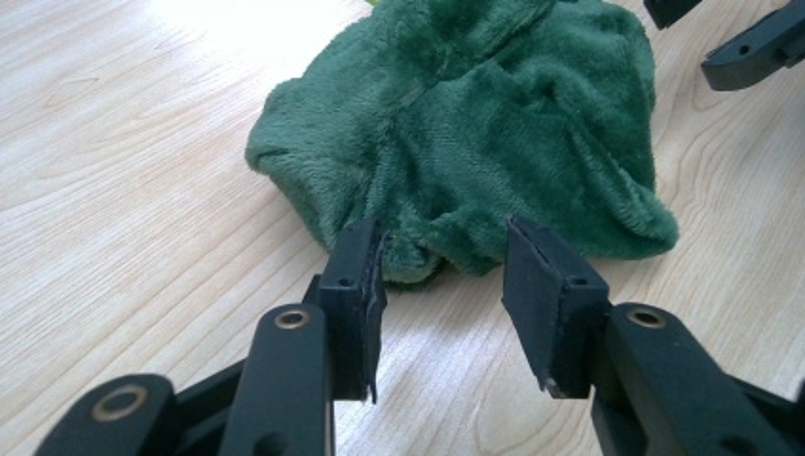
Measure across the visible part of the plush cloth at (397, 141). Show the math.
Physical size ~ 14.9 cm
Edge pixels: (247, 158), (649, 113)
Size in the image = sqrt((649 - 247)**2 + (158 - 113)**2) = 405 px
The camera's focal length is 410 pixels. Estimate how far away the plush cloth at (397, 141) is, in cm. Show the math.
Depth = focal length * physical size / size in the image = 410 * 14.9 / 405 = 15.1 cm
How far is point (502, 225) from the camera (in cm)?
13.6
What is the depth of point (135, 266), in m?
0.173
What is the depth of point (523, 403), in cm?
14.0
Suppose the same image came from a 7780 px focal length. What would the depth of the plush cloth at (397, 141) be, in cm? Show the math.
Depth = focal length * physical size / size in the image = 7780 * 14.9 / 405 = 286.2 cm
